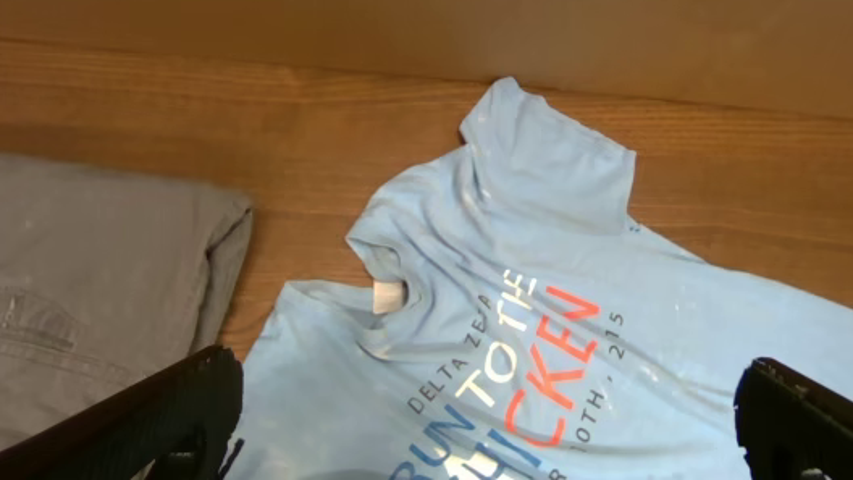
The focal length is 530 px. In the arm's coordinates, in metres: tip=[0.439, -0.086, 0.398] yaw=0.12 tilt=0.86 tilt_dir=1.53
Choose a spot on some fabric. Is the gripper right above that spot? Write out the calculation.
Fabric: at (109, 252)
Where the gripper would land: (403, 397)
Error right in the image ≈ -0.227 m
Error up in the image ≈ 0.095 m
Image right, in the arm's axes = (cos(yaw), sin(yaw)) = (cos(0.12), sin(0.12)) = (0.993, 0.120)
Image up, in the arm's axes = (-sin(yaw), cos(yaw)) = (-0.120, 0.993)
Move = error right · image right + error up · image up = -0.227 · (0.993, 0.120) + 0.095 · (-0.120, 0.993) = (-0.237, 0.067) m
New position = tip + move = (0.439, -0.086) + (-0.237, 0.067) = (0.202, -0.019) m
Length of the move = √((-0.237)² + 0.067²) = 0.246 m
Lined up (within 0.02 m)? 0.246 ≥ 0.02, so no
